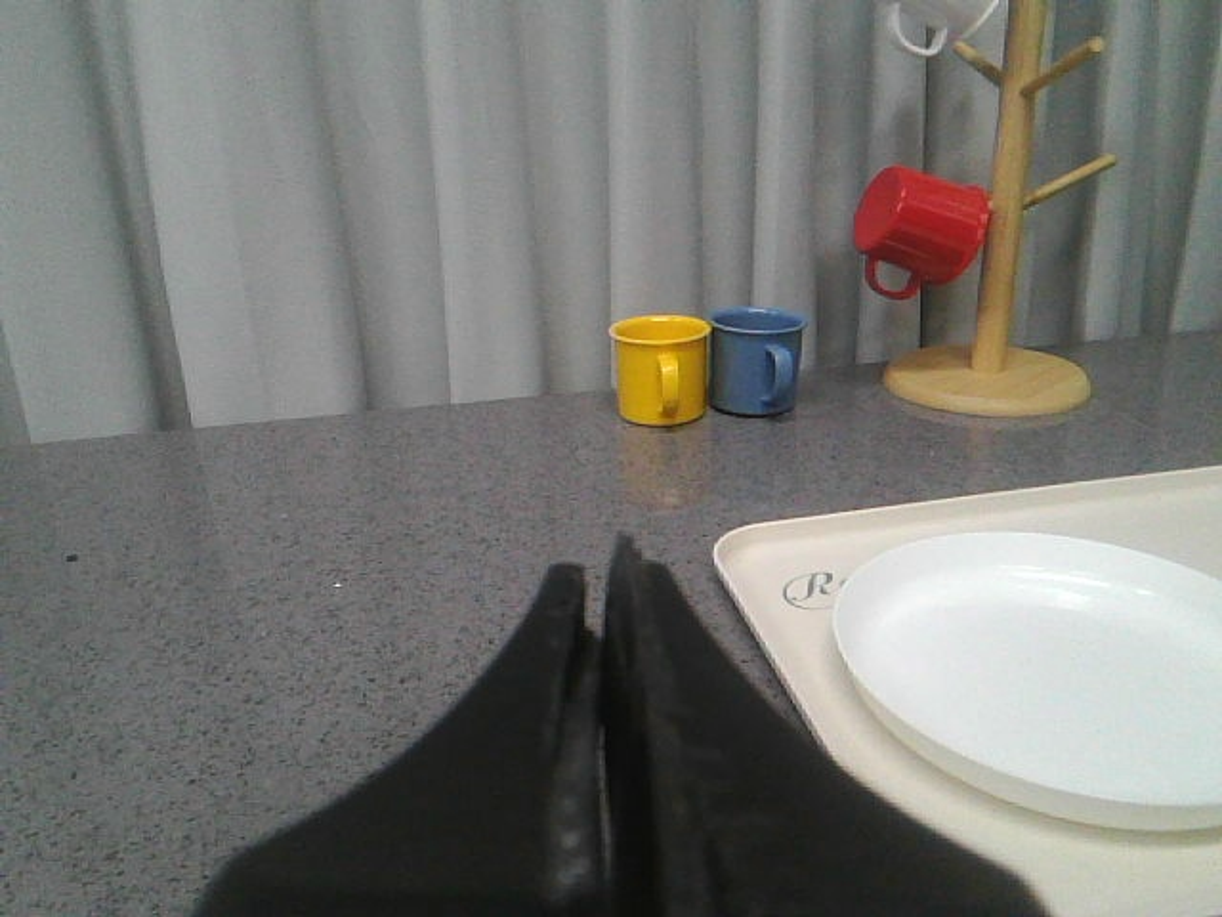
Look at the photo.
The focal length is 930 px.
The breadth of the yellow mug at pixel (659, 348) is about 0.065m.
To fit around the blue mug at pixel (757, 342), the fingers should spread 0.066m.
